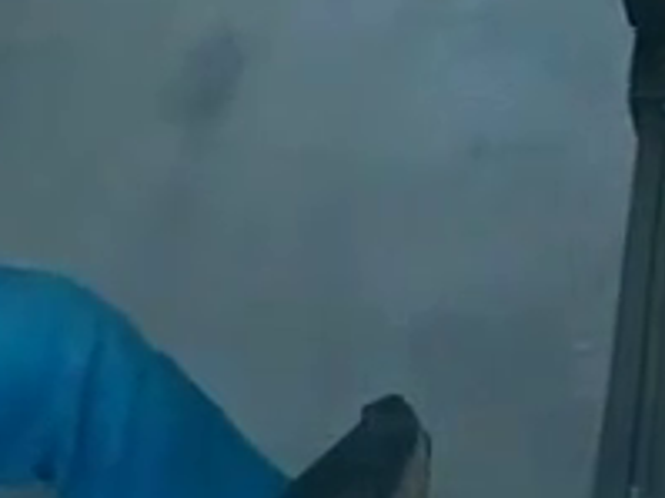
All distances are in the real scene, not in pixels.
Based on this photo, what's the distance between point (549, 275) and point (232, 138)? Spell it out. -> sixty-two centimetres
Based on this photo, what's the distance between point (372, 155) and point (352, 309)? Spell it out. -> twenty-seven centimetres
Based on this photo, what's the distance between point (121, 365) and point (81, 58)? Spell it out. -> one hundred thirty-three centimetres
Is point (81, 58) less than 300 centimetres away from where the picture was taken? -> yes
